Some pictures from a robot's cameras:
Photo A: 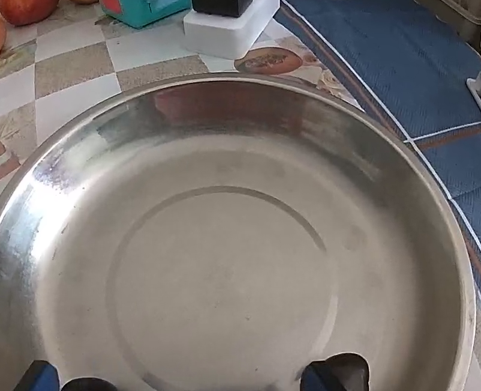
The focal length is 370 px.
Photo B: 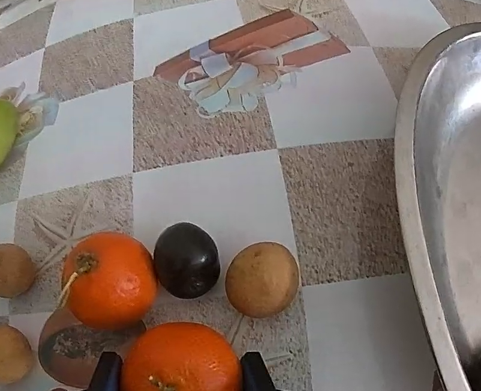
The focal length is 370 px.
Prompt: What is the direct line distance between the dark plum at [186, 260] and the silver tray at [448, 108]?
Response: It comes to 138 mm.

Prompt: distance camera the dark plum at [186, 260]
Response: That's 122 mm.

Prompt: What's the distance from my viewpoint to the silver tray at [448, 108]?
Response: Approximately 152 mm.

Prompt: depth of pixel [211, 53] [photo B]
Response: Estimated at 193 mm.

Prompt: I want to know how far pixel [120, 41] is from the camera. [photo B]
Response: Close to 208 mm.

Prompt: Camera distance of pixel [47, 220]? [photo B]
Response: Roughly 159 mm from the viewpoint.

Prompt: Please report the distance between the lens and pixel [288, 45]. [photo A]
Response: About 287 mm.

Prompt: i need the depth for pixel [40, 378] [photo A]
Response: Around 82 mm.

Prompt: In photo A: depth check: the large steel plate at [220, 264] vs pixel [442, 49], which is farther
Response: Pixel [442, 49].

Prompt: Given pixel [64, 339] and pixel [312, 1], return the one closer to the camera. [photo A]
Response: Looks like pixel [64, 339].

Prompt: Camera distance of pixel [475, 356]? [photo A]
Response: The camera is 151 mm from pixel [475, 356].

